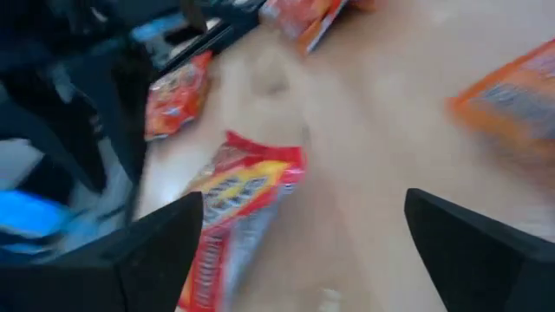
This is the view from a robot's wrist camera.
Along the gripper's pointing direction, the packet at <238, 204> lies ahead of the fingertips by 2.4 inches.
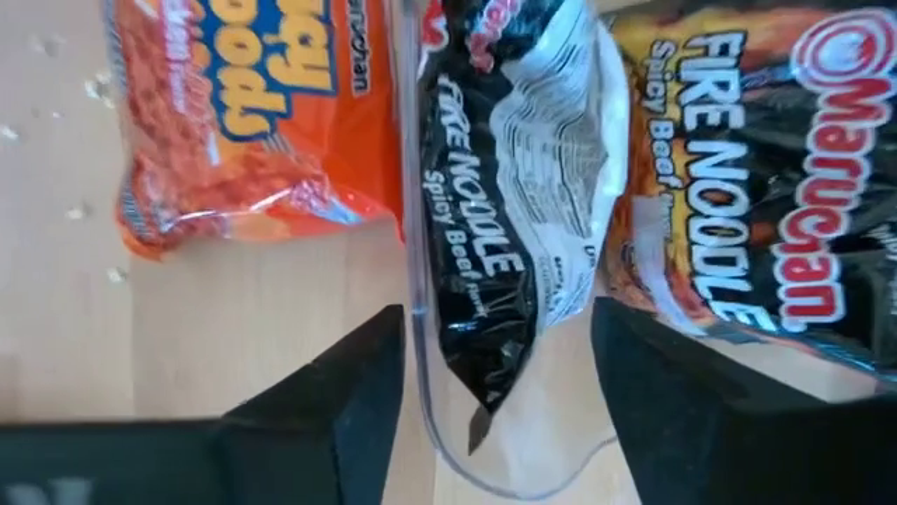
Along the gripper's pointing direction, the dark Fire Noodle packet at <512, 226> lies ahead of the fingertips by 1.3 inches.
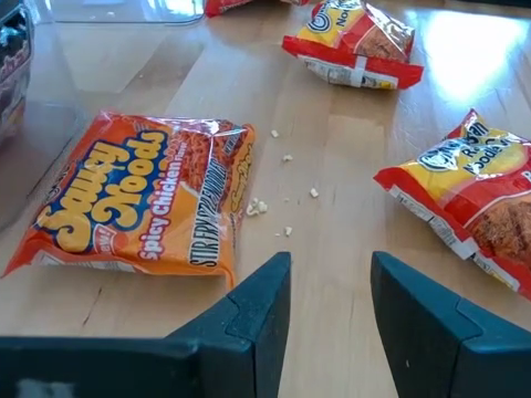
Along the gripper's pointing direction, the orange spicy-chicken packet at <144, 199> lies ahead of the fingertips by 3.3 inches.
